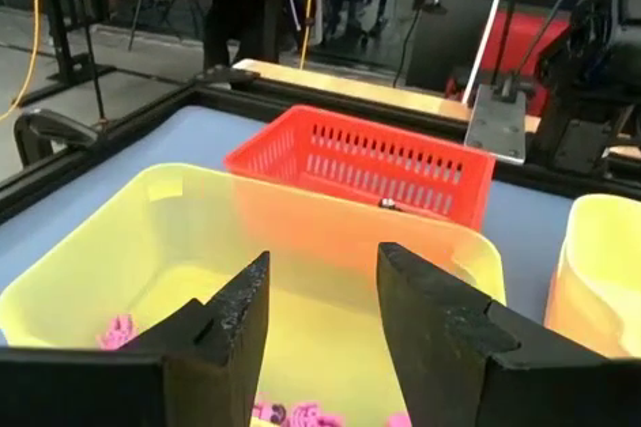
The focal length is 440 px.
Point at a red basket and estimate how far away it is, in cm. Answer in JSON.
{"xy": [358, 161], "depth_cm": 34.5}
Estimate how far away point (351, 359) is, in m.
0.224
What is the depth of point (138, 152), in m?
0.388
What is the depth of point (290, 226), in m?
0.246
